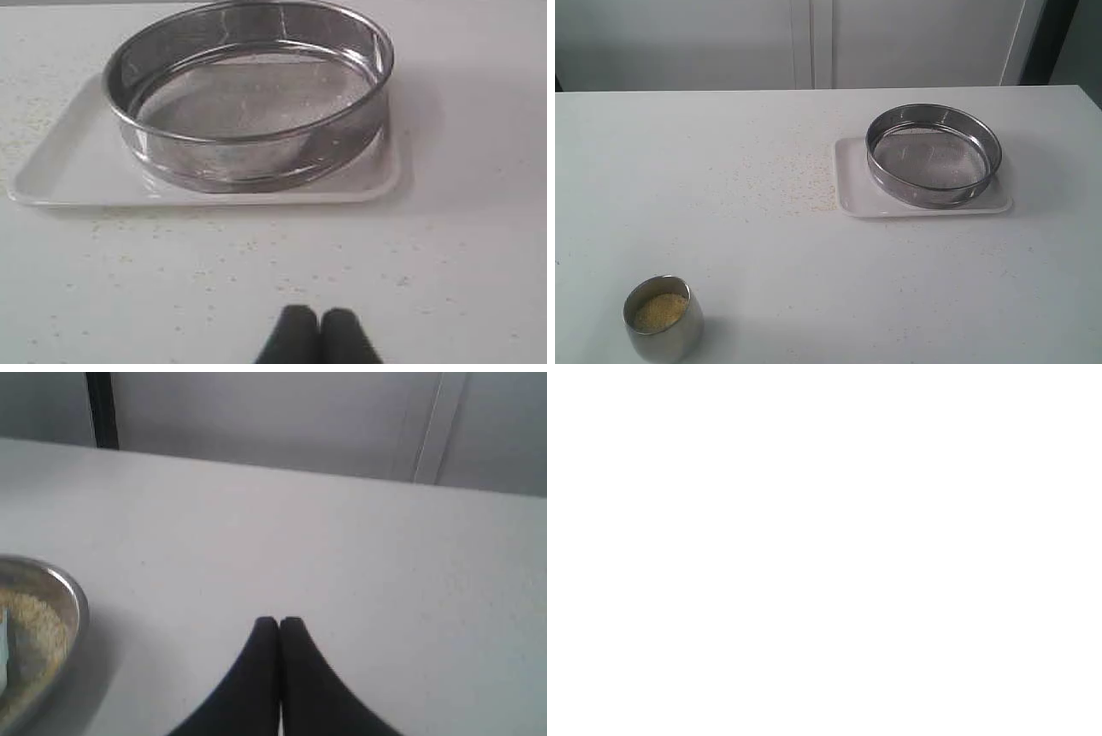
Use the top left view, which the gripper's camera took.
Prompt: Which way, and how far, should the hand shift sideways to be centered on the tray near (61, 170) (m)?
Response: 0.177 metres to the left

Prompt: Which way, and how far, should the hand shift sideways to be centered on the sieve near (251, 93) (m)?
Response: 0.049 metres to the left

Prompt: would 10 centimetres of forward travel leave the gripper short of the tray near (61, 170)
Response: yep

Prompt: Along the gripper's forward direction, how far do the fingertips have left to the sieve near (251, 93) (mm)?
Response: approximately 417 millimetres

